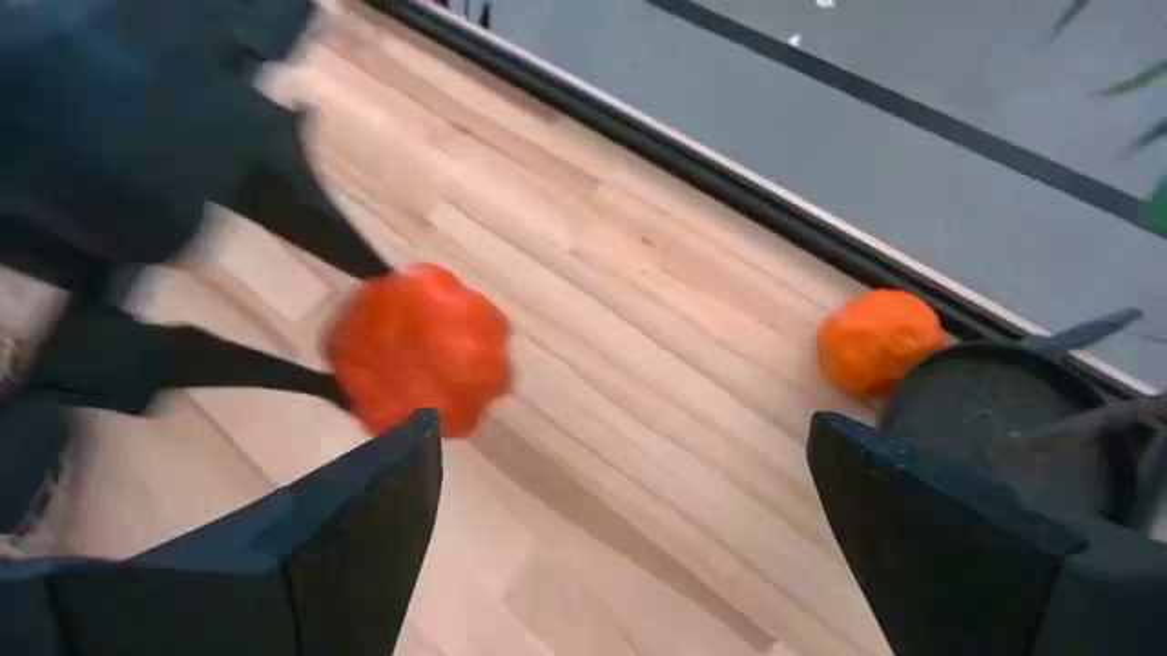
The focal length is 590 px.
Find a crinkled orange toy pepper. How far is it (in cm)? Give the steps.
Position in the image: (423, 330)
Edges: (353, 297), (482, 413)
Size in the image = sqrt((482 - 353)^2 + (413 - 297)^2) = 173 px
Physical size: about 6.9 cm
Depth = focal length * physical size / size in the image = 590 * 6.9 / 173 = 23.5 cm
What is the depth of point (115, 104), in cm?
12.4
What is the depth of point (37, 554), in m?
0.410
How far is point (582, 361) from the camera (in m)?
0.446
